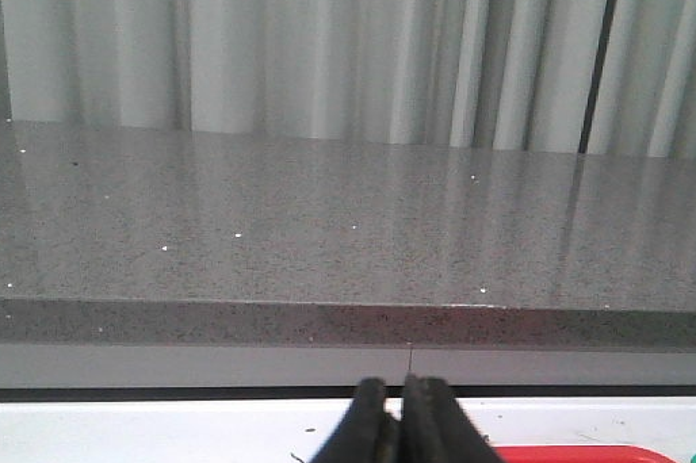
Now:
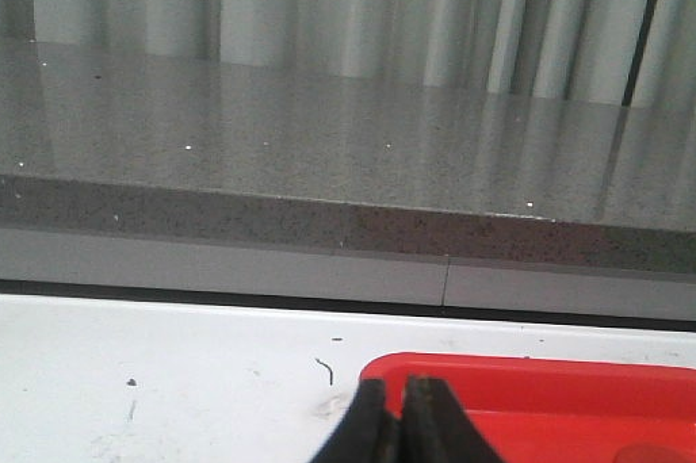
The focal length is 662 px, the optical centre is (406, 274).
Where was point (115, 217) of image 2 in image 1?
[100, 329]
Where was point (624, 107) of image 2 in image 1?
[580, 156]
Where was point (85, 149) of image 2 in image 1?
[69, 260]
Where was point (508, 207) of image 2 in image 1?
[463, 295]
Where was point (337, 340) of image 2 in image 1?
[311, 431]
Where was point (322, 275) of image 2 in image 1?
[295, 367]
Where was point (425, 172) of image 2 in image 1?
[388, 258]
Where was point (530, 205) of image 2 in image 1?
[483, 291]
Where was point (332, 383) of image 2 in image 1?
out of view
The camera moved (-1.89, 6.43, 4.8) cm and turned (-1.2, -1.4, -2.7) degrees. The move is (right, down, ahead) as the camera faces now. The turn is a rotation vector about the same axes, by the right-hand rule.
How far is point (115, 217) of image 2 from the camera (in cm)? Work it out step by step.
In image 1: (100, 329)
Lens distortion: small
With the camera's turn undone = (100, 329) rotated by (1.2, 1.4, 2.7) degrees = (118, 301)
Disparity in y = 301 - 217 = 84 px
Pixels from centre = 301 - 274 = 27 px
Depth = (focal length * move down - pixels from centre * move ahead) / disparity = (662 * 6.43 - 27 * 4.8) / 84 = (4256.66 - 129.6) / 84 = 4127.06 / 84 = 49.1 cm
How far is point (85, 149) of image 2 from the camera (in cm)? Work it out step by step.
In image 1: (69, 260)
Lens distortion: small
With the camera's turn undone = (69, 260) rotated by (1.2, 1.4, 2.7) degrees = (90, 231)
Disparity in y = 231 - 149 = 82 px
Pixels from centre = 231 - 274 = -43 px
Depth = (focal length * move down - pixels from centre * move ahead) / disparity = (662 * 6.43 - (-43) * 4.8) / 82 = (4256.66 - (-206.4)) / 82 = 4463.06 / 82 = 54.4 cm
